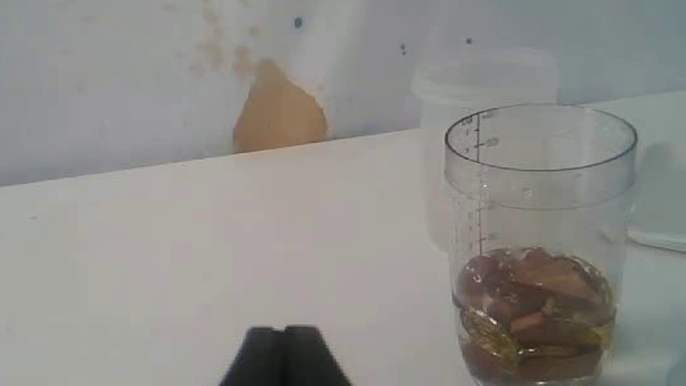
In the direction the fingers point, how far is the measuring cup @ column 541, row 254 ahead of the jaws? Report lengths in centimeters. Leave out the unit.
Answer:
16.2
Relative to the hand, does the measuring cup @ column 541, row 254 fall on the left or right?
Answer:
right
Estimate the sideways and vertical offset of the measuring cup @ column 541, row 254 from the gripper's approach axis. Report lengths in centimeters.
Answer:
right by 12.1, down by 5.7
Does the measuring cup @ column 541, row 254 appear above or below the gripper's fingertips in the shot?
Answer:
above
